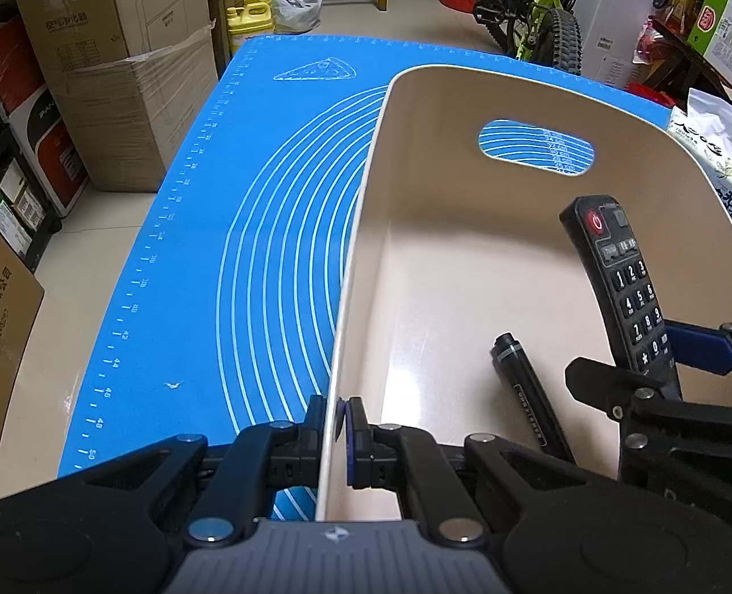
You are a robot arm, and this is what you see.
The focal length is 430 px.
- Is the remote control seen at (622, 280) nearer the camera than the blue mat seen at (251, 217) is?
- Yes.
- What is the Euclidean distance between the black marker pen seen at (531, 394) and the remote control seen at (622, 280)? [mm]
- Approximately 93 millimetres.
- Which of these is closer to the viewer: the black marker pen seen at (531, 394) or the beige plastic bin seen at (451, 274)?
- The black marker pen.
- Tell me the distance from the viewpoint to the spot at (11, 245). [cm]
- Approximately 68.2 centimetres.
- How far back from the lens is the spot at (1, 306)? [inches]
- Approximately 23.5 inches.
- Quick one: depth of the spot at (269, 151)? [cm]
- Approximately 33.5 centimetres.
